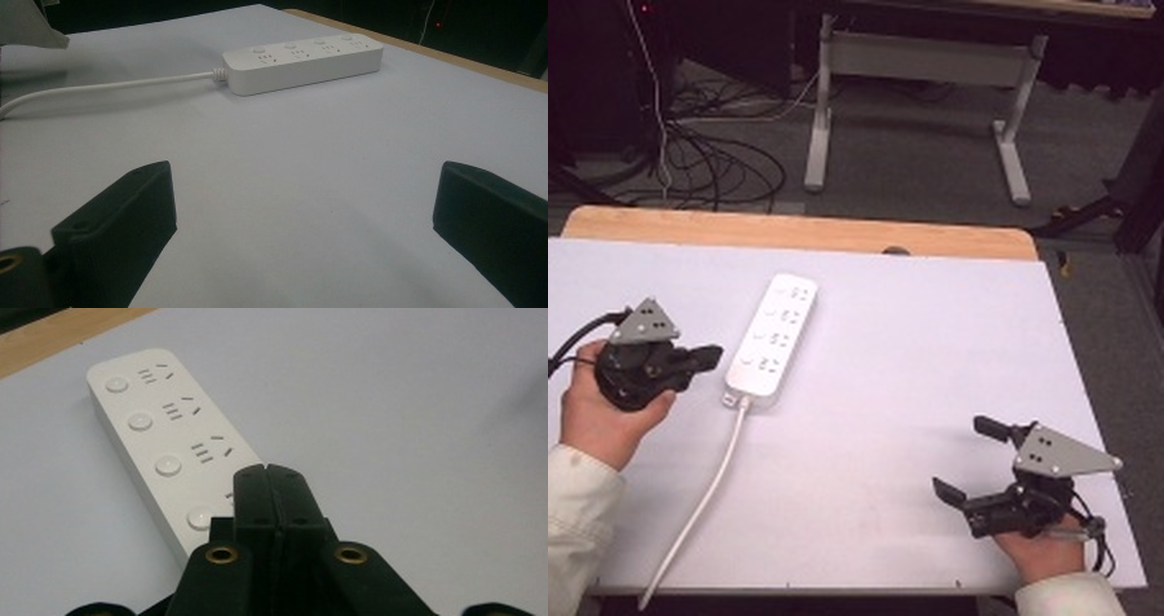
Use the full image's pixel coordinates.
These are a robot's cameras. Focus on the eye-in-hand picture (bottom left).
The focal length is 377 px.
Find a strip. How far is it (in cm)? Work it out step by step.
Location: (162, 440)
Endpoints: (130, 469), (224, 417)
Apparent span = √((224 - 130)² + (469 - 417)²) = 107 px
Physical span ≈ 7.0 cm
Distance = focal length · physical span / apparent span = 377 · 7.0 / 107 = 24.7 cm
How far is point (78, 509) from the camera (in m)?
0.241
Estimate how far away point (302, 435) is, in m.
0.288
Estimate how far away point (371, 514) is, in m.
0.247
